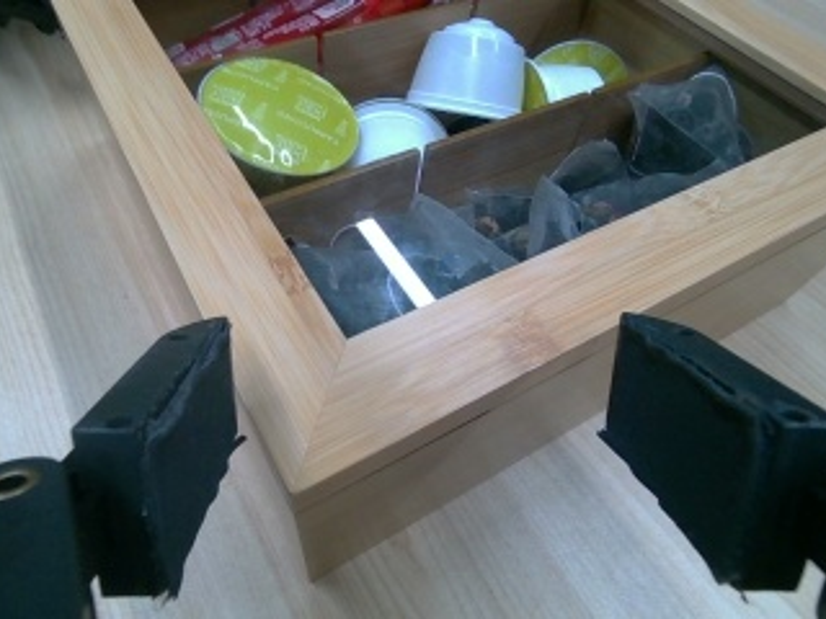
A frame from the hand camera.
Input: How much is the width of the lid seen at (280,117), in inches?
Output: around 2.1 inches
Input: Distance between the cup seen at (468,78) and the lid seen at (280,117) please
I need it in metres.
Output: around 0.073 metres
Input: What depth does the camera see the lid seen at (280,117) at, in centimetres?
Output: around 18.0 centimetres
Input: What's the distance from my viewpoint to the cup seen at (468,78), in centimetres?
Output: around 20.5 centimetres
